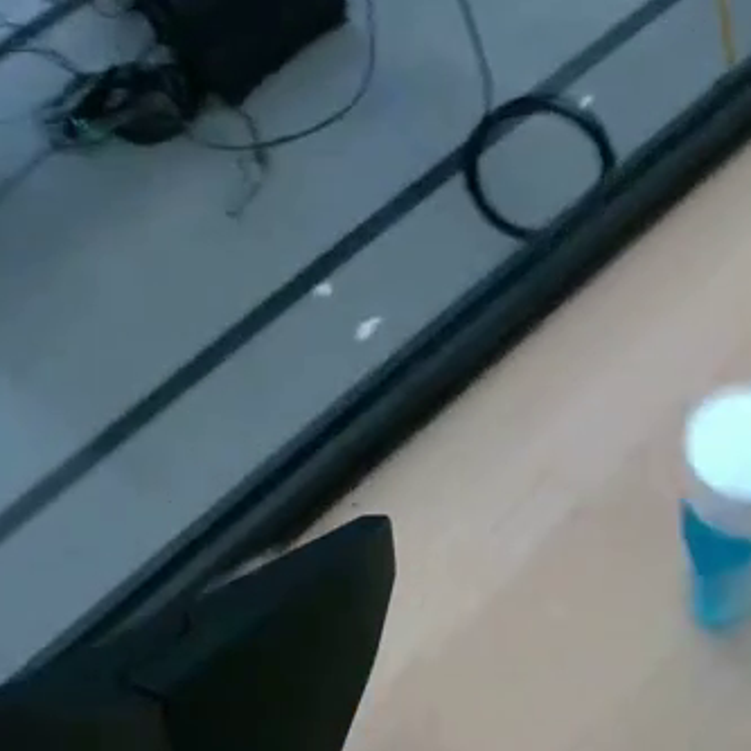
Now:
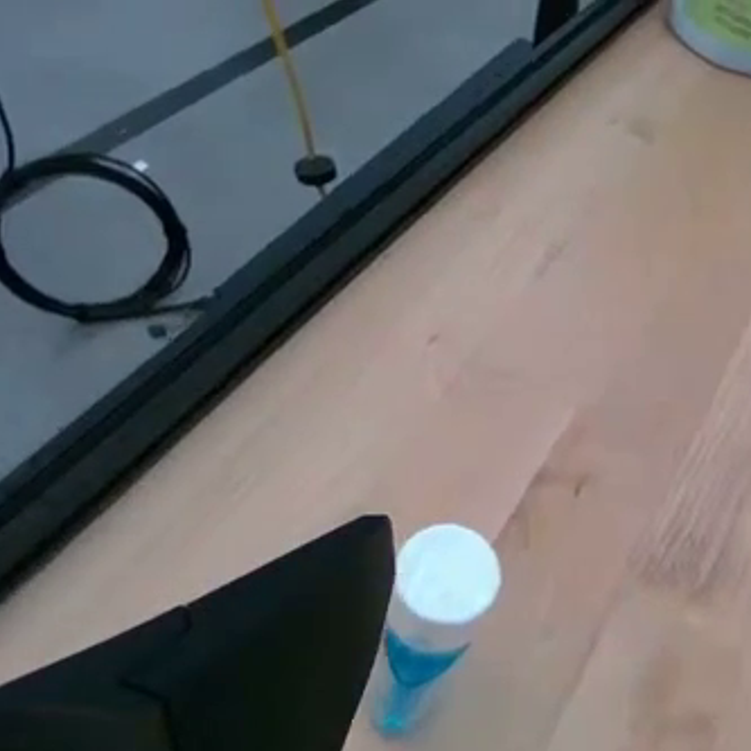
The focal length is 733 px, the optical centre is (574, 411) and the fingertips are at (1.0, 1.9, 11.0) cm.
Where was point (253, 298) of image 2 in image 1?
[631, 173]
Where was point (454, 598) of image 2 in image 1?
[749, 469]
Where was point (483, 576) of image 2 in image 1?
out of view
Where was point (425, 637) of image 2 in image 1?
[726, 517]
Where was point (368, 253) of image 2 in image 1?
[748, 132]
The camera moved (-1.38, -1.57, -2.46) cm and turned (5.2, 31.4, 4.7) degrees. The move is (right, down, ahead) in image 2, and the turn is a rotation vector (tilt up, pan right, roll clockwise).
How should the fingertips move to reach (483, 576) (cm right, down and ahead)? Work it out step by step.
In image 1: out of view, so can't triangulate
Depth by eye: about 15.7 cm
Right of the camera = (x - centre x) * depth / focal length = (483 - 574) * 15.7 / 733 = -1.9 cm
Down from the camera = (y - centre y) * depth / focal length = (576 - 411) * 15.7 / 733 = 3.5 cm
Offset = (right, down, depth) - fingertips = (-1.9, 3.5, 15.7) - (1.0, 1.9, 11.0) = (-2.9, 1.6, 4.7) cm
If I closed now, would that point be between the fingertips? no
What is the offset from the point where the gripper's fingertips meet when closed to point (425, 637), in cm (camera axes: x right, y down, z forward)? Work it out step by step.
In image 1: (726, 517)
Lens distortion: small
Corrected for the turn = (726, 517) rotated by (-5.2, -31.4, -4.7) degrees = (323, 597)
Shift in x = 323 - 425 = -102 px
Pixels from centre = 323 - 574 = -251 px
Depth = (focal length * move right - pixels from centre * move ahead) / shift = (733 * (-1.38) - (-251) * (-2.46)) / (-102) = (-1011.54 - 617.46) / (-102) = -1629 / (-102) = 16.0 cm
Right of the camera = (x - centre x) * depth / focal length = (425 - 574) * 16.0 / 733 = -3.3 cm
Down from the camera = (y - centre y) * depth / focal length = (637 - 411) * 16.0 / 733 = 4.9 cm
Offset = (right, down, depth) - fingertips = (-3.3, 4.9, 16.0) - (1.0, 1.9, 11.0) = (-4.3, 3.0, 5.0) cm
If I closed now, would that point be between the fingertips? no
